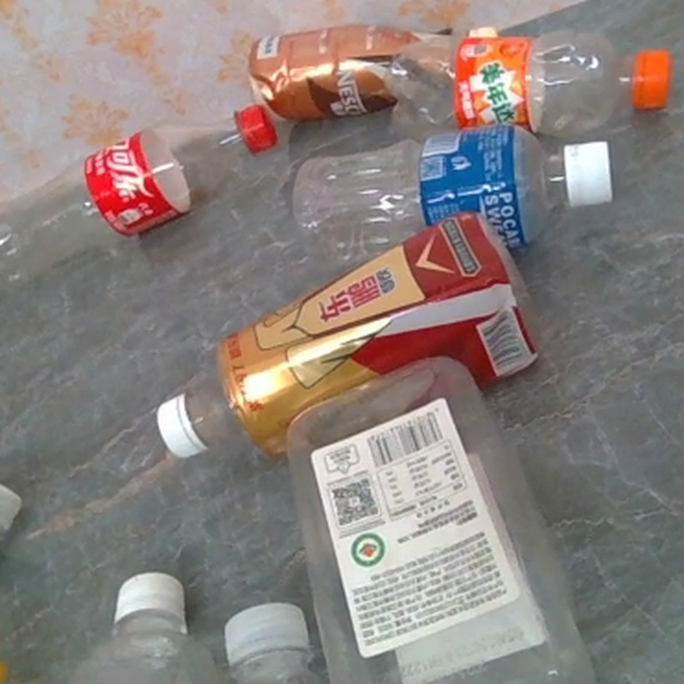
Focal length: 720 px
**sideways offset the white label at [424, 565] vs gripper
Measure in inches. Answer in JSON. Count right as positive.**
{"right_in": 1.1}

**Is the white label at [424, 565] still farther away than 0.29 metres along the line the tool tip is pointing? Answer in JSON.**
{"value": false}

